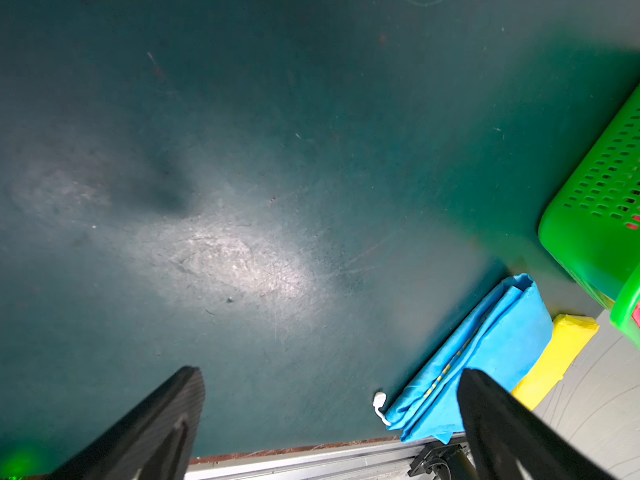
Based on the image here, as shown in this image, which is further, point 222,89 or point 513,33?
point 513,33

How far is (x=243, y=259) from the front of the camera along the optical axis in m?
0.156

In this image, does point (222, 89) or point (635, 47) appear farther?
point (635, 47)

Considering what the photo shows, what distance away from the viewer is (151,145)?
11.5cm

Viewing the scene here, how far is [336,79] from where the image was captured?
0.130 meters

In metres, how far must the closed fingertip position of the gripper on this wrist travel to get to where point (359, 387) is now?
0.202

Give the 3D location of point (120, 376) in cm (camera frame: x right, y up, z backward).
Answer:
(-11.3, -7.2, -16.0)

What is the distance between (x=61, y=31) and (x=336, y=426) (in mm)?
336

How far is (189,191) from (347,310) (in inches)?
5.49

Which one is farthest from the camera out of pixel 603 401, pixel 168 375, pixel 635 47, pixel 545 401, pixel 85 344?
pixel 545 401

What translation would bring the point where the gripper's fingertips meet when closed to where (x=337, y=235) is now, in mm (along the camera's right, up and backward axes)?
(7, 51, -79)

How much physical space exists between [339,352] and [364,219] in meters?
0.119

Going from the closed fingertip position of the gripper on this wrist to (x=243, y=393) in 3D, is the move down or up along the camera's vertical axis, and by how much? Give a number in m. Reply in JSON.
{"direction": "down", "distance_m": 0.060}

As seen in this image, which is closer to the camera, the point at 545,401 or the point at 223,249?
the point at 223,249

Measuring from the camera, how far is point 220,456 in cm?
23.3

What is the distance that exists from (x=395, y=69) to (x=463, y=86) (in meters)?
0.053

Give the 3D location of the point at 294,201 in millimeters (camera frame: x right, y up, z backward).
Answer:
(-14, 20, -152)

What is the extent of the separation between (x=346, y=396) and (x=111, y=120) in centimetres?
27.3

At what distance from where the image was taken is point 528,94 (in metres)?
0.183

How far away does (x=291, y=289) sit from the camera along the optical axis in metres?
0.180

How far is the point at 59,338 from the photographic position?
5.39 inches

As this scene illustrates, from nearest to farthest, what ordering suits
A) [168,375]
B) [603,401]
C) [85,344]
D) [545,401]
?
[85,344] → [168,375] → [603,401] → [545,401]

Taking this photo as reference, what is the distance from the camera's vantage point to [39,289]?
0.407 feet

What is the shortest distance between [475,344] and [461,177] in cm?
19.2

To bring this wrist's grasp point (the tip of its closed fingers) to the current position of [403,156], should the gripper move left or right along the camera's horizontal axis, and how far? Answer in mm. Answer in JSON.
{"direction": "right", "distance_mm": 48}

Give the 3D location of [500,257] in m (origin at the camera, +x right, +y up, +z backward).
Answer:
(0.189, -0.017, -0.272)

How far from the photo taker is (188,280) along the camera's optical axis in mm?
149
